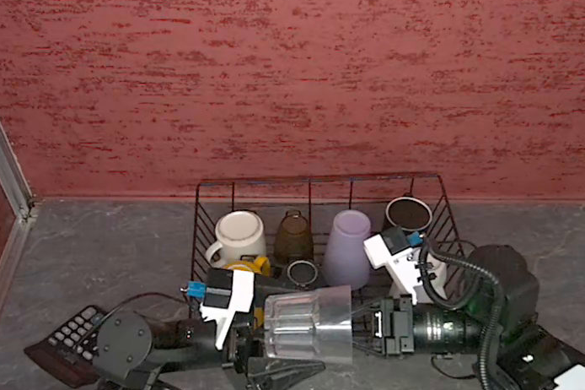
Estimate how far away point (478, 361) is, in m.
0.61
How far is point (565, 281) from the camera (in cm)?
112.9
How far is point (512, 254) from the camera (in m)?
0.62
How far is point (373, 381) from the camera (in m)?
0.99
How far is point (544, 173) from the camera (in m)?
1.23
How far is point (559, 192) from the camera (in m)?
1.27
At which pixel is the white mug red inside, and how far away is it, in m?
(238, 235), 1.046 m
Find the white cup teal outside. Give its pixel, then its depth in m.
(303, 271), 0.956 m
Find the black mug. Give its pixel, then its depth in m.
(413, 213), 1.064 m
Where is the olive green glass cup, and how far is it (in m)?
(293, 236), 1.054 m
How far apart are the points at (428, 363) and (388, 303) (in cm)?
8.3
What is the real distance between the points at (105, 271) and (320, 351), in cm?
61.3
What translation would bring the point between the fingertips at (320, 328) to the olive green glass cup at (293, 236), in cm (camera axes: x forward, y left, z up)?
39.8, 2.5, 11.4
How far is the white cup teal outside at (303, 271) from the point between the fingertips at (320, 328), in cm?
30.5
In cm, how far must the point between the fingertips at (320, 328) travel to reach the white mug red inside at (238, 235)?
42.4
